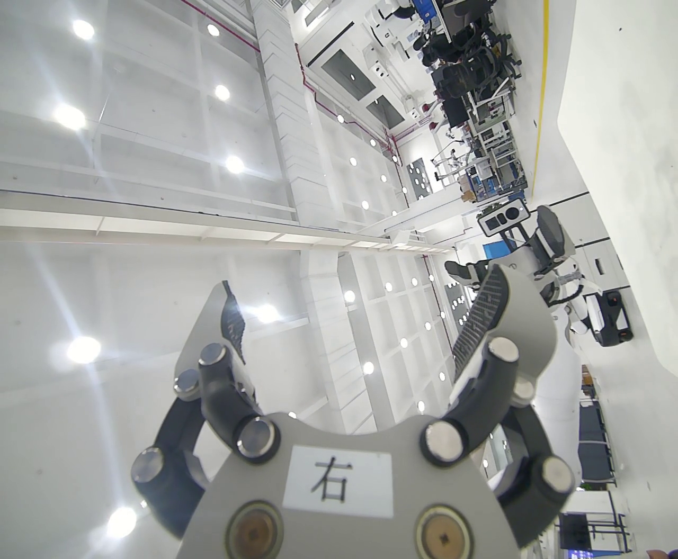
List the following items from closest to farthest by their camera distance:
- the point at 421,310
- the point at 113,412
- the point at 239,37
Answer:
the point at 113,412
the point at 239,37
the point at 421,310

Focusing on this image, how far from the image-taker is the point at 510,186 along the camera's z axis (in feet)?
17.163

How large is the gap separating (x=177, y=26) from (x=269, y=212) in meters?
3.530

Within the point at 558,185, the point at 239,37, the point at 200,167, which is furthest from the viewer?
the point at 239,37

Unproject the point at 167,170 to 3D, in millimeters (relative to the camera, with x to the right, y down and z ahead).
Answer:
(-2571, -1406, 3582)

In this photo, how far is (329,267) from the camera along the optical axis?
15.888 ft

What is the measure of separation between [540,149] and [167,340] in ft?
19.405

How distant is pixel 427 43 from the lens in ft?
11.221

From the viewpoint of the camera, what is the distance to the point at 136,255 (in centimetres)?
316.0

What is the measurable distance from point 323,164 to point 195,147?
2445 mm

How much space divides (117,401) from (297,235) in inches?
123.54

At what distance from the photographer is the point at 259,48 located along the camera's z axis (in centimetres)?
498.3

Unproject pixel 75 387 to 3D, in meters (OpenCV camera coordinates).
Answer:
(-2.972, 1.351, 2.516)

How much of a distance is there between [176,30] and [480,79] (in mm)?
4985

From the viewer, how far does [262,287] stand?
4.054m

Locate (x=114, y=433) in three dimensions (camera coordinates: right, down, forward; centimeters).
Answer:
(-263.3, 193.6, 264.3)

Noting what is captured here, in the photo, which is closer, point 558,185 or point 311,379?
point 558,185

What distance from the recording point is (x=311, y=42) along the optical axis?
517.7 centimetres

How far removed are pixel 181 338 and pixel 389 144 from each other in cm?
701.2

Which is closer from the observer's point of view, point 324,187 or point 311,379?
point 311,379

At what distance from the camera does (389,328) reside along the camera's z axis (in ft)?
17.938

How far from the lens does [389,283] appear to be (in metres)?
5.921

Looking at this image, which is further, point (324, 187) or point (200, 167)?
point (324, 187)
